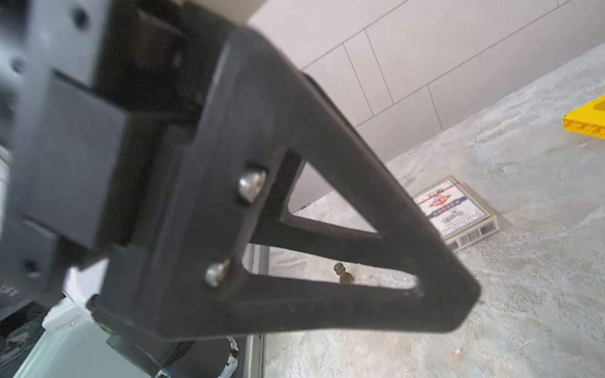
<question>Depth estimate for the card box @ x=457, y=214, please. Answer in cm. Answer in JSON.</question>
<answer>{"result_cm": 34.3}</answer>
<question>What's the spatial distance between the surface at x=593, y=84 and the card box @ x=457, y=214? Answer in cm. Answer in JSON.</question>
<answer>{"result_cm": 25.5}</answer>
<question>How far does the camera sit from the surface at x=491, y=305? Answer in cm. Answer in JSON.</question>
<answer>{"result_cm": 27.2}</answer>
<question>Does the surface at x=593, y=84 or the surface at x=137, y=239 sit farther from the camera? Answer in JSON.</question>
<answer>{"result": "surface at x=593, y=84"}</answer>
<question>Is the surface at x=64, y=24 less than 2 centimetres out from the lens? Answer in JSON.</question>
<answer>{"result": false}</answer>
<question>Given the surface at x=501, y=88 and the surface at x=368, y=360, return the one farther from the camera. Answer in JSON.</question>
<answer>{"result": "surface at x=501, y=88"}</answer>
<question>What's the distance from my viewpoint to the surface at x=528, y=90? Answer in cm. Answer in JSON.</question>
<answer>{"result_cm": 47.1}</answer>
